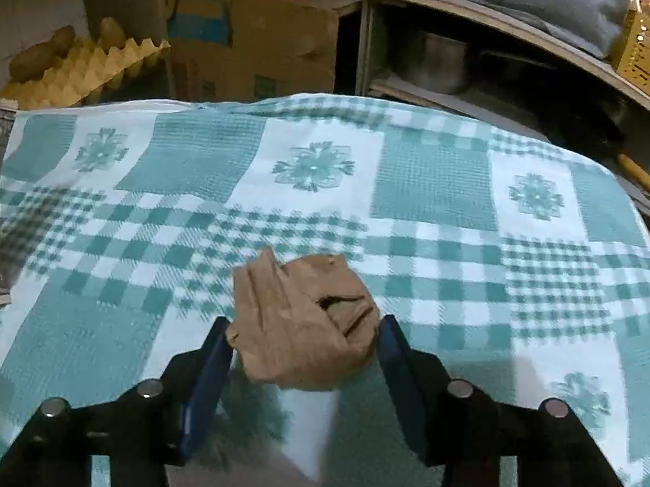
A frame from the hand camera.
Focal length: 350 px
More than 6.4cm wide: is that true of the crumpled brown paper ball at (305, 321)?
no

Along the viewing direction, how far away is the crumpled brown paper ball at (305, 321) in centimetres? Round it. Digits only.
10

